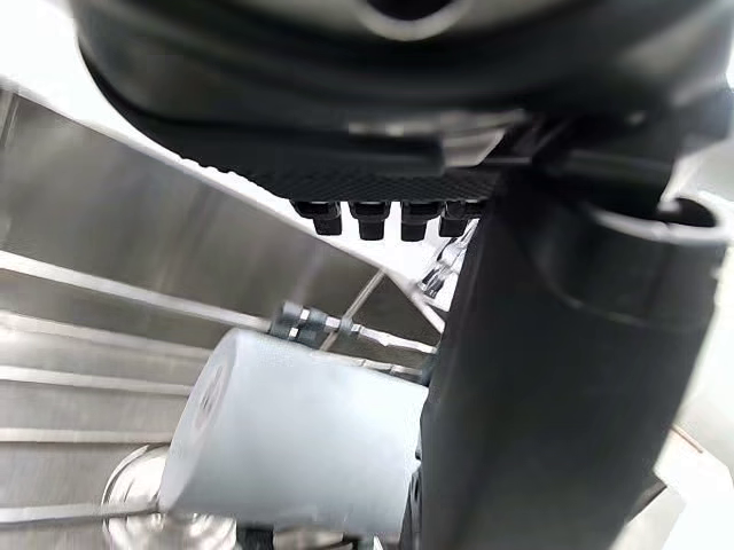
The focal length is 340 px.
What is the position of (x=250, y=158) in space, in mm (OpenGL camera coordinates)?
(-22, 23, -59)

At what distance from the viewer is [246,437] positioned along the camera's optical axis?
0.437 feet

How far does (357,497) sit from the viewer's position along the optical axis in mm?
151

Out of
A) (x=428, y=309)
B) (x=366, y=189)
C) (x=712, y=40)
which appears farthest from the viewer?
(x=428, y=309)

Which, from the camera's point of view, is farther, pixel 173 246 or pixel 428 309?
pixel 428 309

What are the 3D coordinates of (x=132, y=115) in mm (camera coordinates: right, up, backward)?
(-39, 28, -54)

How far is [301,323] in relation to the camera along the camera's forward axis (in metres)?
0.245

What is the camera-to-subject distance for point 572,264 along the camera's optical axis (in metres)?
0.045

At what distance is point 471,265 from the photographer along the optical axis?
6.2 cm

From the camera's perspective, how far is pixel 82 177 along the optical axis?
277 millimetres

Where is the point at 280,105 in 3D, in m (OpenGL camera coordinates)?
(-0.014, 0.027, -0.049)

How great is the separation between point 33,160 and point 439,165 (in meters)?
0.347

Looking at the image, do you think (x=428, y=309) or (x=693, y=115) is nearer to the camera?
(x=693, y=115)

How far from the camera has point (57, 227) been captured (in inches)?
11.00

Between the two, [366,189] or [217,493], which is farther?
[217,493]

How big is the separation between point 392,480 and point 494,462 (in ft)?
0.390

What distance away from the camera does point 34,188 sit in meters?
0.262

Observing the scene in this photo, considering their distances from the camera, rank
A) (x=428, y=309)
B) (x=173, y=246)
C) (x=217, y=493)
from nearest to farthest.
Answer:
(x=217, y=493), (x=173, y=246), (x=428, y=309)

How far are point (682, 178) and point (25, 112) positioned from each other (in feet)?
1.240

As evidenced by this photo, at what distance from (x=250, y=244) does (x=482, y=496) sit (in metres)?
0.371

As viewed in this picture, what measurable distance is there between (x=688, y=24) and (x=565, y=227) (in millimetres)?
26

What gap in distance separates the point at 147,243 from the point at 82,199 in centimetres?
5.7

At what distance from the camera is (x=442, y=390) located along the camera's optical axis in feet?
0.220
